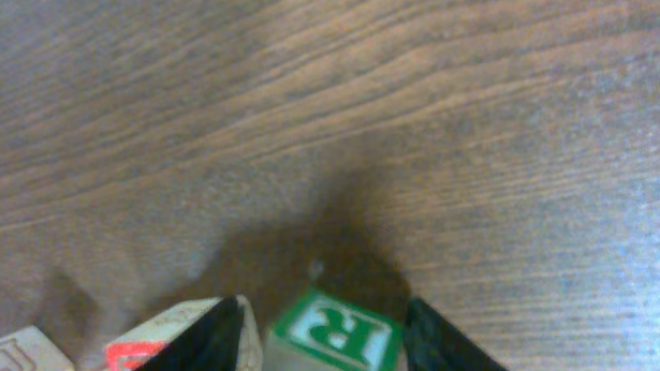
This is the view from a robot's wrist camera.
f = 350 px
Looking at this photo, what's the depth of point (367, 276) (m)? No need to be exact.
0.10 m

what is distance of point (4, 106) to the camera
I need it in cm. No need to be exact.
15 cm

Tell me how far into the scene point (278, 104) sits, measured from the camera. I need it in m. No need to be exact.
0.11 m

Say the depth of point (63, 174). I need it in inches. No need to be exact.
6 in

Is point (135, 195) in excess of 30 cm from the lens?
no

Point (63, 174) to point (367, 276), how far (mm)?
133 mm

